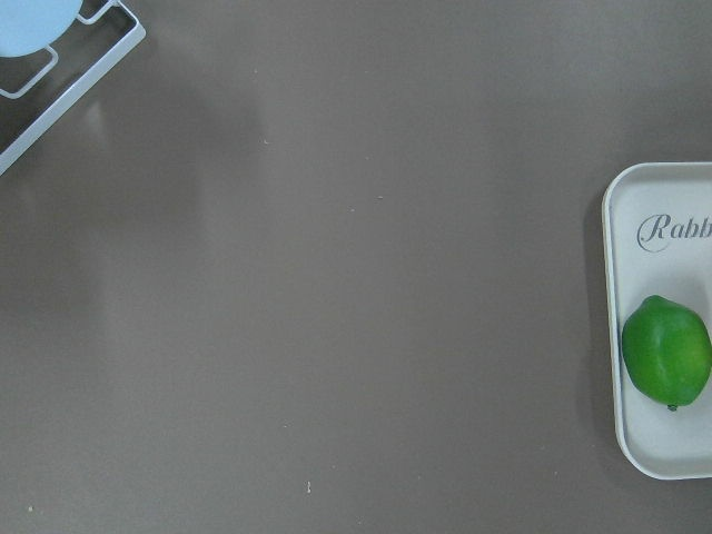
Using depth, how far is the spot at pixel x=257, y=355 from the spot at pixel x=572, y=188? Report lengths in m. -> It comes to 0.263m.
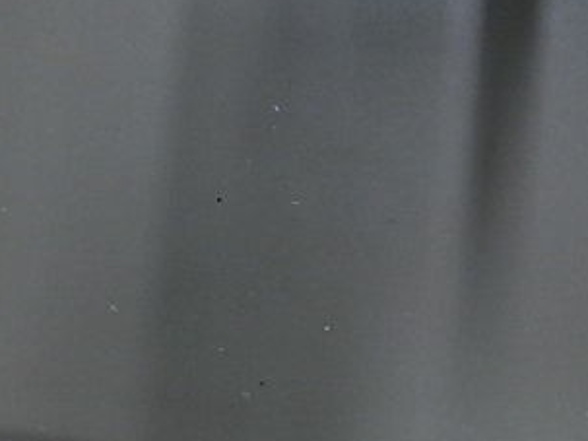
Using depth, how far is the spot at pixel x=356, y=148 from the spot at pixel x=65, y=166? Report lengths in m. -> It comes to 0.117m.
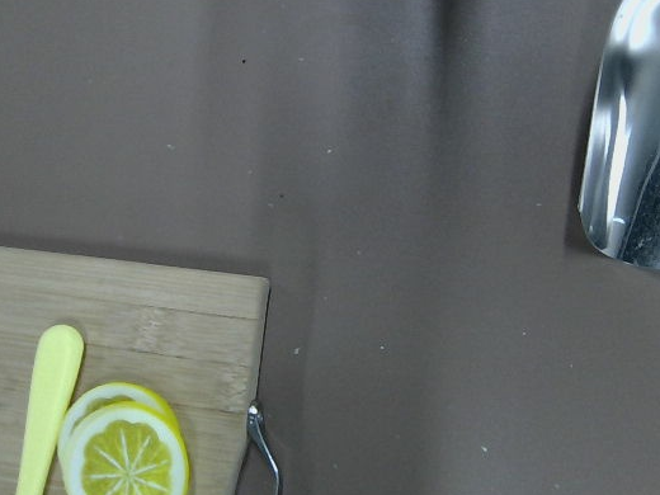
Using depth, how far is the spot at pixel x=364, y=300 from the spot at pixel x=226, y=405? Report lengths in m. -> It comes to 0.083m.
